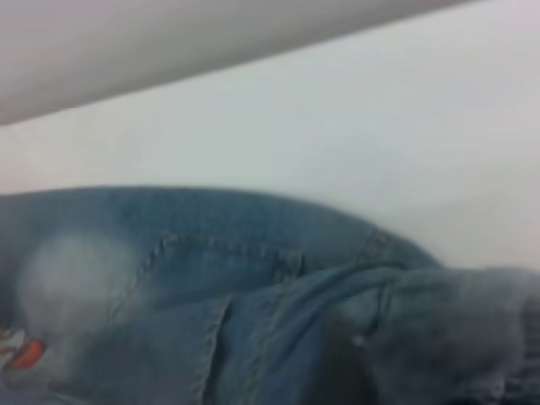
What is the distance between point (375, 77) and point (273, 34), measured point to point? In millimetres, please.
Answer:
around 138 mm
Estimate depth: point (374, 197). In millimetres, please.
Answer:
around 265 mm
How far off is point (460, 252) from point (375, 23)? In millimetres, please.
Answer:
around 217 mm
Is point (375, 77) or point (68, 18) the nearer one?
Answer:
point (375, 77)
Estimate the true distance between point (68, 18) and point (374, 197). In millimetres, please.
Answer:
around 298 mm
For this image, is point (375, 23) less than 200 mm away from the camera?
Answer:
nope
